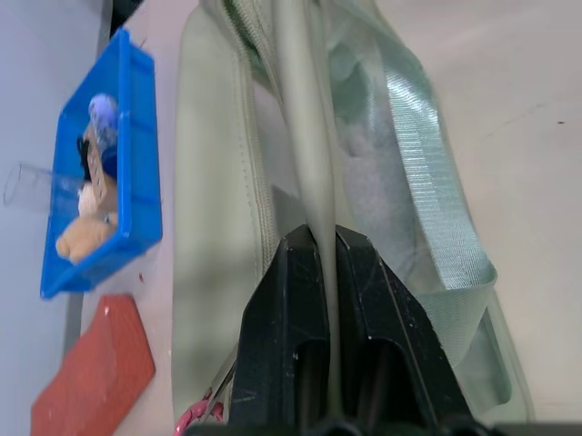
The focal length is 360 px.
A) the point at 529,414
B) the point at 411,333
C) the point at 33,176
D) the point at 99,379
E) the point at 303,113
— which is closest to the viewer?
the point at 411,333

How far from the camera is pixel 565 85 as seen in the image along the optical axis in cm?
20.3

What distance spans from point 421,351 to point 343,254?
24 millimetres

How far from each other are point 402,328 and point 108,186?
20.93 inches

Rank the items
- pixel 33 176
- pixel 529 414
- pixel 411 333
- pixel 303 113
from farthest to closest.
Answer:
pixel 33 176 > pixel 529 414 > pixel 303 113 > pixel 411 333

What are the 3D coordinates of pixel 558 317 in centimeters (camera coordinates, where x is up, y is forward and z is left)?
(-5.1, 18.2, -13.9)

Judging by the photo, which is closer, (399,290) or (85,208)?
(399,290)

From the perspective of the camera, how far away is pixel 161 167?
19.16 inches

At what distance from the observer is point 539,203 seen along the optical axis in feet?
0.65

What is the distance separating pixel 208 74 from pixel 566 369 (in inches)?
8.52

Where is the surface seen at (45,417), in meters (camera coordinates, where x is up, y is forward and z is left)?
(-0.260, 0.460, 0.319)

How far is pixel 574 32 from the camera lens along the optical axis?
206 millimetres

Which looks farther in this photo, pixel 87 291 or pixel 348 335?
pixel 87 291

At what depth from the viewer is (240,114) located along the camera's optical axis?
122mm

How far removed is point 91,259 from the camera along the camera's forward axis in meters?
0.44

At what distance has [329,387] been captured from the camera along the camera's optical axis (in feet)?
0.23

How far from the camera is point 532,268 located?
0.634 feet

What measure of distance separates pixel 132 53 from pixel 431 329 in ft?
2.02

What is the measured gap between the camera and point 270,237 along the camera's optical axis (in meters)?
0.10

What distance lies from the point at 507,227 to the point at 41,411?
23.17 inches

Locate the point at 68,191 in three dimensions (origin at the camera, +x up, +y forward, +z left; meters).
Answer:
(0.042, 0.542, 0.339)

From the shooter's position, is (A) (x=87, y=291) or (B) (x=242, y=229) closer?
(B) (x=242, y=229)

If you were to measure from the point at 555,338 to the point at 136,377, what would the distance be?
1.261 feet
